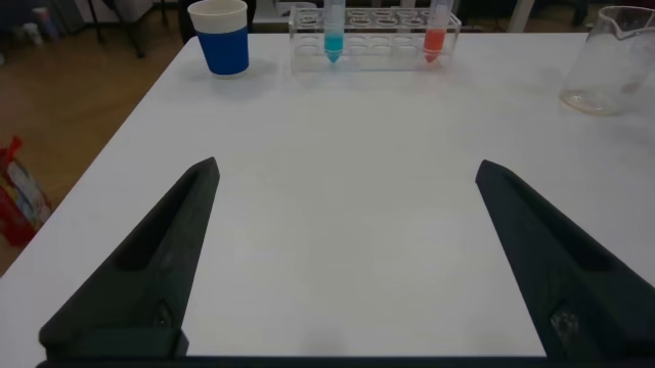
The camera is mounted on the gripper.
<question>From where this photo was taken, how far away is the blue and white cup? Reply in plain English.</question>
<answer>Maybe 17.0 in.</answer>
